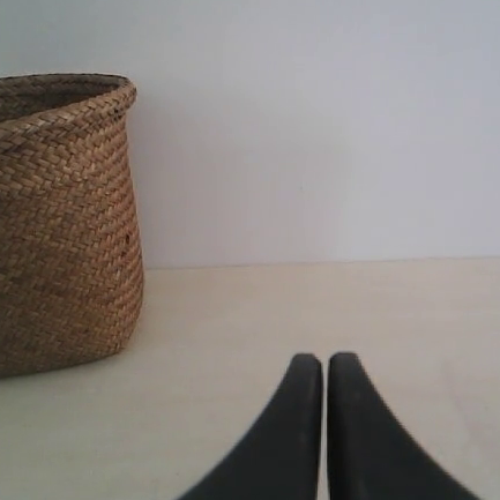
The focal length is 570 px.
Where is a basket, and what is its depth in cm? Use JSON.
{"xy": [54, 270], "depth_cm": 47.5}
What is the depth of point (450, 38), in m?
0.59
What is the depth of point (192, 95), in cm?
61.3
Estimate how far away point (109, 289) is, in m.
0.51
